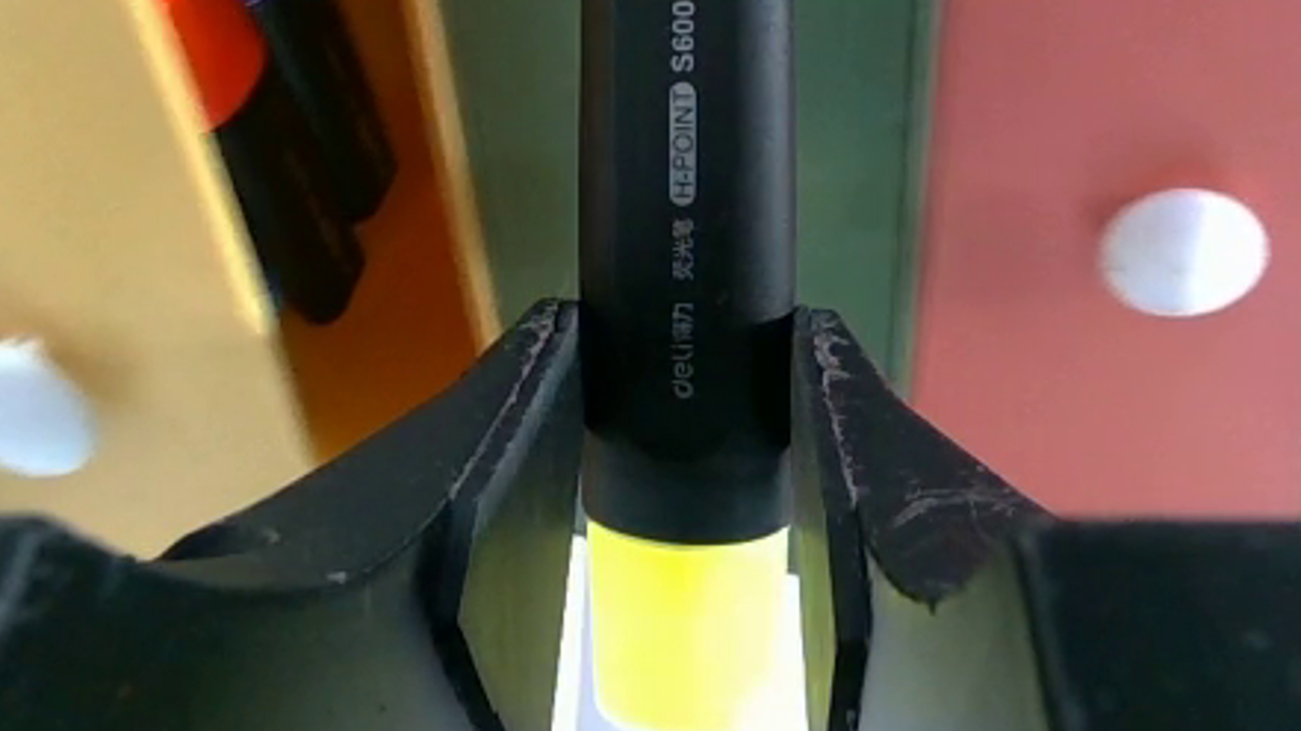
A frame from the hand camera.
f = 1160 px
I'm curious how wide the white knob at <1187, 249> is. 2.3 cm
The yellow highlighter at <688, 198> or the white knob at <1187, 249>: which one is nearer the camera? the yellow highlighter
